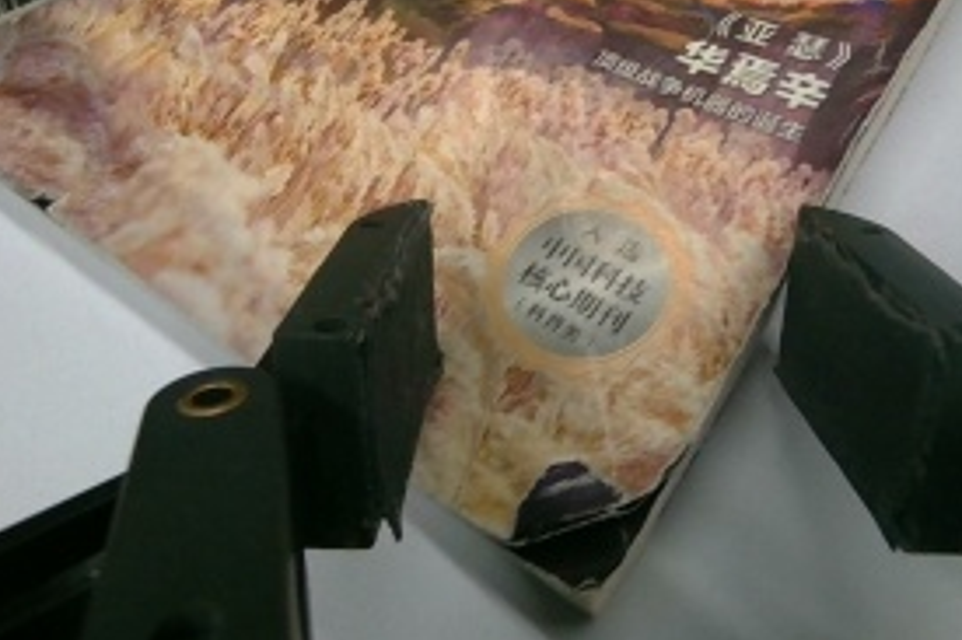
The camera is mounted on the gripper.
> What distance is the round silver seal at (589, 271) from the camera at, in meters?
Depth: 0.096 m.
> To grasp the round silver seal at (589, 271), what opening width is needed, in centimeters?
The round silver seal at (589, 271): about 2.1 cm.
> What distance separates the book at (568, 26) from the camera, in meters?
0.126 m.
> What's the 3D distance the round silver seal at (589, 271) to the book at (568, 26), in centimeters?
They're about 4.9 cm apart.
